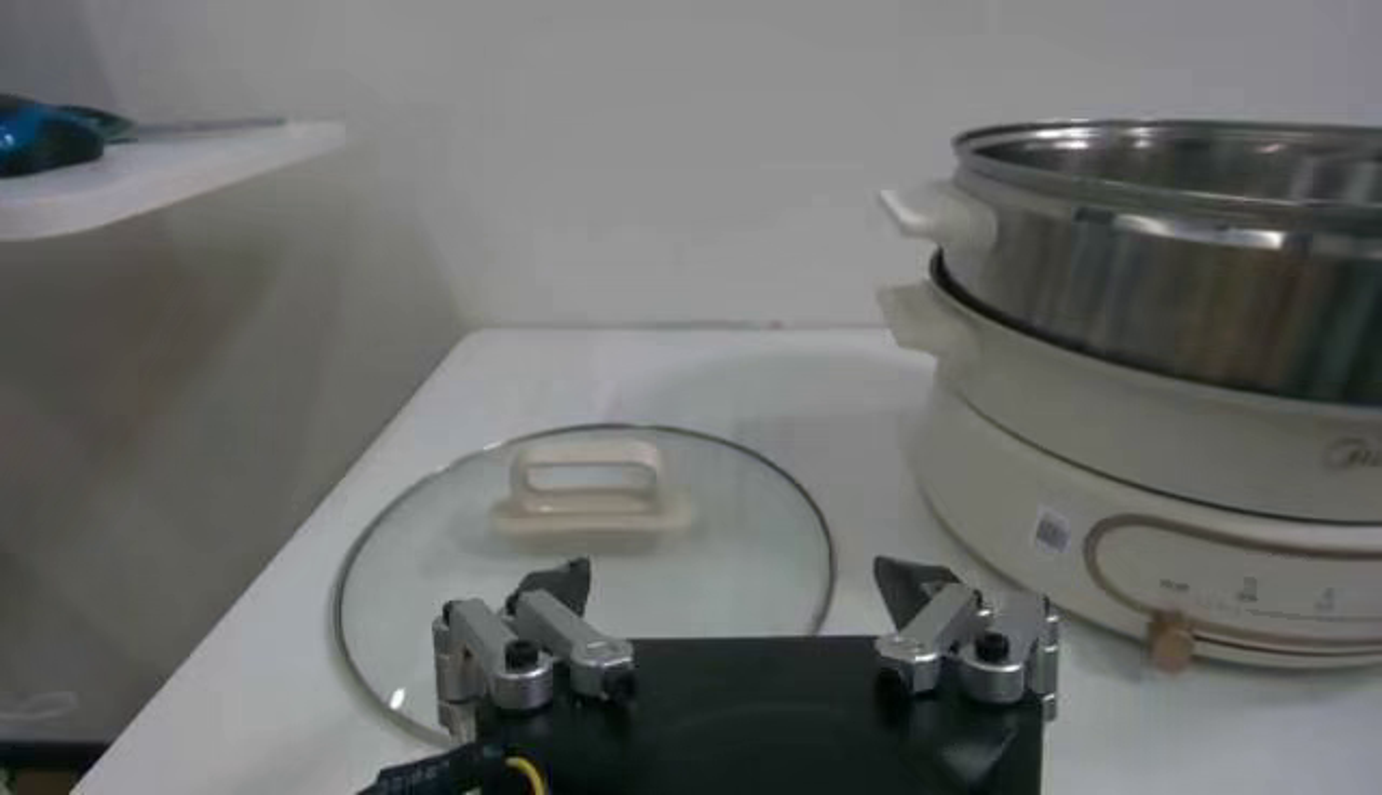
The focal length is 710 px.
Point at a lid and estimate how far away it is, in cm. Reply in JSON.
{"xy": [698, 530], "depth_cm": 43.5}
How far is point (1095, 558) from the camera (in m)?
0.333
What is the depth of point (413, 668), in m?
0.347
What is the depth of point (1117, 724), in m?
0.317
